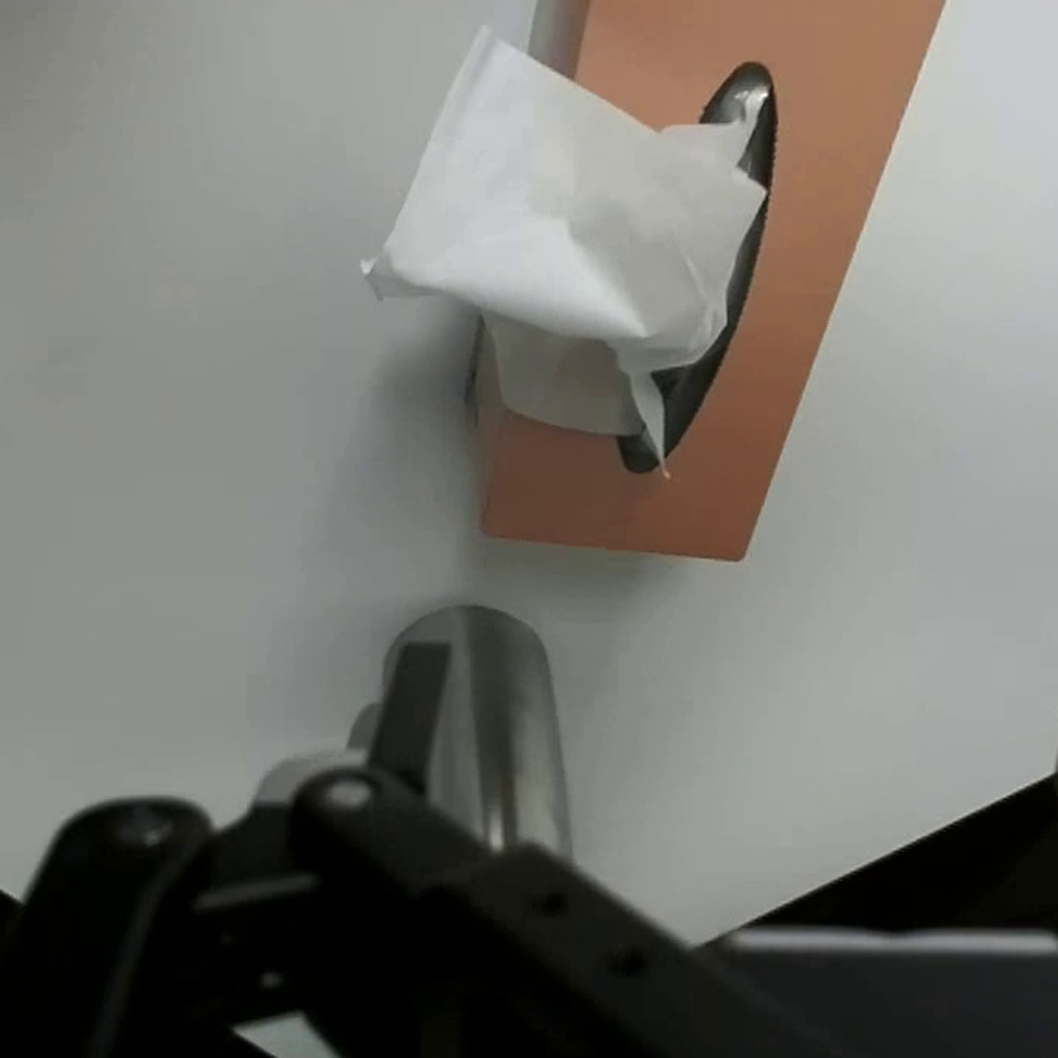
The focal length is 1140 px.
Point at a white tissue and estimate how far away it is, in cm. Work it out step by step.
Position in the image: (562, 217)
Edge pixels: (409, 192), (726, 299)
Span in pixels = √((726 − 409)² + (299 − 192)²) = 335 px
Physical span ≈ 10.1 cm
Depth = focal length × physical span / span in pixels = 1140 × 10.1 / 335 = 34.4 cm
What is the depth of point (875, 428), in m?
0.609
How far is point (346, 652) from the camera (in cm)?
65.3
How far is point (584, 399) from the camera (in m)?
0.433
